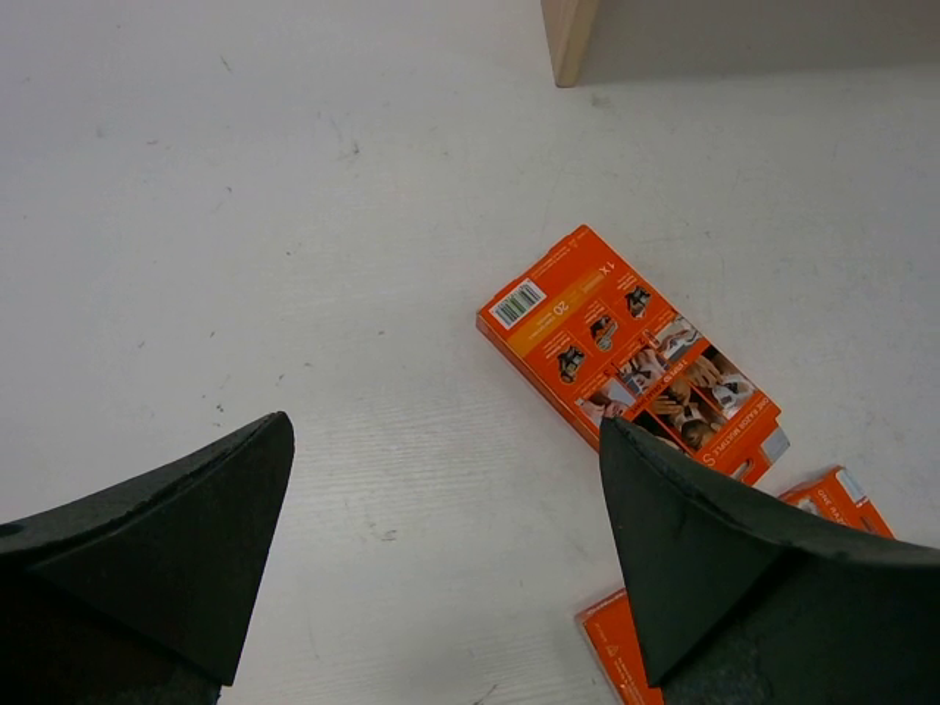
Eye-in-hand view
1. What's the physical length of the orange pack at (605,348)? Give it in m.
about 0.182 meters
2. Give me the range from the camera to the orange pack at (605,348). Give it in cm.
about 36.2 centimeters
